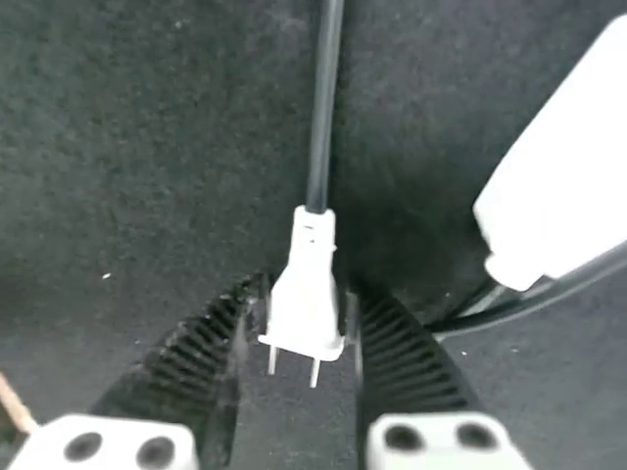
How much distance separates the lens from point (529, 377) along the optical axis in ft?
0.483

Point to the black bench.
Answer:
(119, 117)

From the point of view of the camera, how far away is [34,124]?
0.097m

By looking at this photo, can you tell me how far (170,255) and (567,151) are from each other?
0.315 feet

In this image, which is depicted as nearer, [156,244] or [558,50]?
[558,50]

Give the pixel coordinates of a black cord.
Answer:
(323, 109)

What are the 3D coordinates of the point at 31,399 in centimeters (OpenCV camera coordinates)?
(-9.8, 6.1, 15.9)

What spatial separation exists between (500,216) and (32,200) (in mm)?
111

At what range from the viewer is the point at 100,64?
0.292ft

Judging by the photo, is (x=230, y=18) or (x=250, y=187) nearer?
(x=230, y=18)

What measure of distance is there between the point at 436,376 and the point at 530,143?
0.173ft

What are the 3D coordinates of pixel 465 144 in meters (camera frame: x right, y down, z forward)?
(0.035, -0.018, 0.098)

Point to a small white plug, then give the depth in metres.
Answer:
[309,269], 0.111 metres

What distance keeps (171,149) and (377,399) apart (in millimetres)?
68

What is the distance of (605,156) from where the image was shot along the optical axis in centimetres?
8.6

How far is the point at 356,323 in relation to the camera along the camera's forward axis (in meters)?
0.109

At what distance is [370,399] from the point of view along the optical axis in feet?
0.280

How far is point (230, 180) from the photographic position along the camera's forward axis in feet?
0.343

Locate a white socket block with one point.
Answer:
[554, 187]

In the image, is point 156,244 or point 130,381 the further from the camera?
point 156,244

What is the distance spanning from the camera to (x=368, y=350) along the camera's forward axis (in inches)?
3.84
